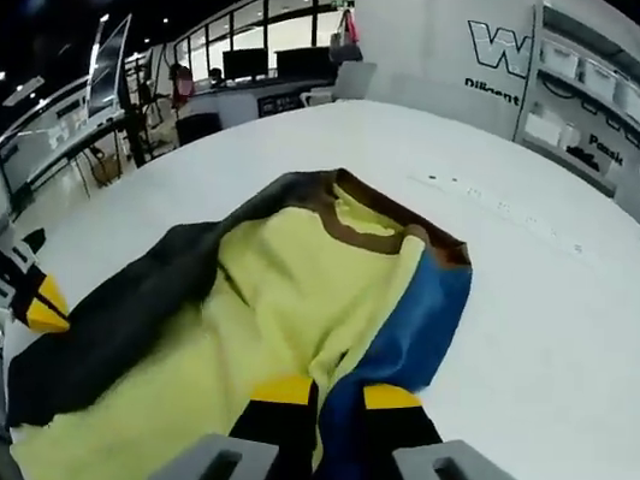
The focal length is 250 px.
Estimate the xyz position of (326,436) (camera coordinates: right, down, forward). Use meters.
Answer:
(0.002, 0.079, 0.080)

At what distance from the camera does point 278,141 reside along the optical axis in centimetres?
42.8

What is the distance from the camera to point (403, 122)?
59.0 cm

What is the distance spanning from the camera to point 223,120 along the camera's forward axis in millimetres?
2062

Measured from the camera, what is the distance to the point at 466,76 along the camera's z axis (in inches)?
66.15

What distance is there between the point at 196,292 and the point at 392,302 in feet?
0.402

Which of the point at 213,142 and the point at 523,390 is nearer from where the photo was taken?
the point at 523,390

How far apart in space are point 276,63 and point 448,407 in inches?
162.98

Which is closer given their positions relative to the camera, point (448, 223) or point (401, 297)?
point (401, 297)

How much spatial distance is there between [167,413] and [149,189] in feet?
1.082

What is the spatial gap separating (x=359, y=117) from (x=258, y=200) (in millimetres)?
512

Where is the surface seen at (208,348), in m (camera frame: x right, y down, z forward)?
(-0.065, 0.061, 0.127)

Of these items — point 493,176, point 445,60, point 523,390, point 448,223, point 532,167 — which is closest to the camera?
point 523,390

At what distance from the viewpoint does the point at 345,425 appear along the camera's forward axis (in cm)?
8.2

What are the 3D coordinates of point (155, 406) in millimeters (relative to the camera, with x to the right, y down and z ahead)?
(-96, 90, 98)

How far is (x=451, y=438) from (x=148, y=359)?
0.590 feet

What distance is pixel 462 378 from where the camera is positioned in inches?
4.41

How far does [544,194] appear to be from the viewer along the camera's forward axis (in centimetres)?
31.5

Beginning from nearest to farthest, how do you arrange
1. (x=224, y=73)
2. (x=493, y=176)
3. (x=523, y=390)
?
(x=523, y=390), (x=493, y=176), (x=224, y=73)

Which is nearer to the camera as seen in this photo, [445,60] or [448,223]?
[448,223]

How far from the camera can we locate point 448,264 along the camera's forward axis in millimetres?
158

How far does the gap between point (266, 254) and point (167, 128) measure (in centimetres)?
335.4

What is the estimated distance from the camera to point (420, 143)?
0.436 metres
